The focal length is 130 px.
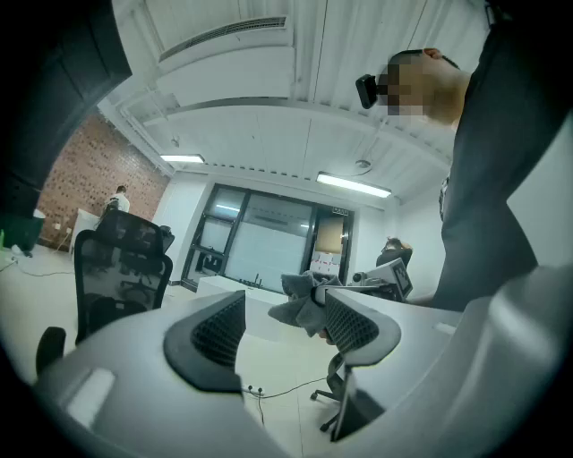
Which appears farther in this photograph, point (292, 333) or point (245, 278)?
point (245, 278)

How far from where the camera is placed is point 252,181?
3015 millimetres

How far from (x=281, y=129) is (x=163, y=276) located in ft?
7.194

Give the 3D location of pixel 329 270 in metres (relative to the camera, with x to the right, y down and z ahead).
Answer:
(0.994, 1.023, 2.858)

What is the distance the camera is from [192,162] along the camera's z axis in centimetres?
305.7

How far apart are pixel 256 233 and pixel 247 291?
1310mm

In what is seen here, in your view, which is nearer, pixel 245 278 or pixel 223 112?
pixel 223 112

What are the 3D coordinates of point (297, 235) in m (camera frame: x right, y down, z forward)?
(0.273, 0.239, 3.016)

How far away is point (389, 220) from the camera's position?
8.224ft

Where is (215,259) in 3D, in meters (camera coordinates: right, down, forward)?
(-1.627, 0.808, 2.875)

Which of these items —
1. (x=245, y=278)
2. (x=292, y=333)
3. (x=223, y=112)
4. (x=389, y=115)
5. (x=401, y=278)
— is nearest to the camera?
(x=401, y=278)

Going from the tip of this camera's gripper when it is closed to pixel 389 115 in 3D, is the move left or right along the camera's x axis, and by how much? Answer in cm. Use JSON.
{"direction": "right", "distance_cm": 121.6}

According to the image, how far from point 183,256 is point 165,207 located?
1.423 meters

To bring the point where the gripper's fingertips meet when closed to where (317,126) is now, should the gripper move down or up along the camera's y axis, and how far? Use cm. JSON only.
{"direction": "up", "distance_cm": 141.6}

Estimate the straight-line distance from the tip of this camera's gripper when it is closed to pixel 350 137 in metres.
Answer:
2.173

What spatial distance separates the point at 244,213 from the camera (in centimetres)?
319.6

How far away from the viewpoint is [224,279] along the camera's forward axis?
244.6 centimetres

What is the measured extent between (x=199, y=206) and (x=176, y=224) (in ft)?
2.328

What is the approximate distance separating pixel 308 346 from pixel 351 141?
3126 mm

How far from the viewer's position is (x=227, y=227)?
309.0cm

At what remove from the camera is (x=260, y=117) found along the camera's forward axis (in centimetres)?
162.0

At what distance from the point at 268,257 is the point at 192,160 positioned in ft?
8.202

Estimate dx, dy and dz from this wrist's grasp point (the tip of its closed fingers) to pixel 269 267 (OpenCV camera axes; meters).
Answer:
(-0.342, 0.864, 2.687)

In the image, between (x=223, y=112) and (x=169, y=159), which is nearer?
(x=223, y=112)

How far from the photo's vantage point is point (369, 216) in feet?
8.846

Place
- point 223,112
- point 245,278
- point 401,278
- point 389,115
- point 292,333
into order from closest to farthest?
point 401,278, point 389,115, point 223,112, point 292,333, point 245,278

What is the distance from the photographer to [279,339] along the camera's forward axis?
1701 millimetres
